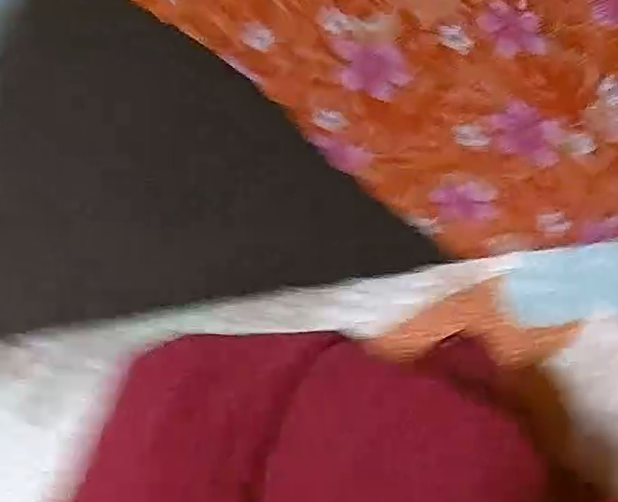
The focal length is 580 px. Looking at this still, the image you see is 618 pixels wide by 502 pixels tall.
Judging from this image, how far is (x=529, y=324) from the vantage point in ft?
0.72

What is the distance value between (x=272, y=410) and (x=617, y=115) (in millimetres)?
184

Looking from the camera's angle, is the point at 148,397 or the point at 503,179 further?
the point at 503,179

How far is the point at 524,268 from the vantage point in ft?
0.83

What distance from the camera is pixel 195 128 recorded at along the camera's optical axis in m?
0.30

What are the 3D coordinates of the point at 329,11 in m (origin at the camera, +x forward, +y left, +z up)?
(0.237, -0.003, 0.105)

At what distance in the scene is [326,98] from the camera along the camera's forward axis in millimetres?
265

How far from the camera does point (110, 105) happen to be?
30.9cm

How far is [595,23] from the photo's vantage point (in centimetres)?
19.8

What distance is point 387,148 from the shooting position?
273mm

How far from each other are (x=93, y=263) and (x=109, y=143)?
0.10m

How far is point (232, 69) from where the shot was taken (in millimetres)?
271

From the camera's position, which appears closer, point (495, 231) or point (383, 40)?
point (383, 40)

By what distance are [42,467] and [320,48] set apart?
0.881ft

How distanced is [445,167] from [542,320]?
0.09 m

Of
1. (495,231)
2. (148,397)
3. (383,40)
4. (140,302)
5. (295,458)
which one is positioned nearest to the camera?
(295,458)

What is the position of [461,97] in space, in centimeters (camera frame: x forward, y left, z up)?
(24.3, -6.3, 7.0)

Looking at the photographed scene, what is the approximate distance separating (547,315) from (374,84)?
127mm

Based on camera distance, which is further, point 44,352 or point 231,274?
point 44,352

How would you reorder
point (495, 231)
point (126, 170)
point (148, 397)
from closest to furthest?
point (148, 397) → point (495, 231) → point (126, 170)

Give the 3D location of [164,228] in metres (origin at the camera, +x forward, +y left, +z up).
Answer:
(0.349, 0.089, 0.017)

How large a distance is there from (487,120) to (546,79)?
0.03 metres

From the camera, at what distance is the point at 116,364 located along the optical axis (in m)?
0.35
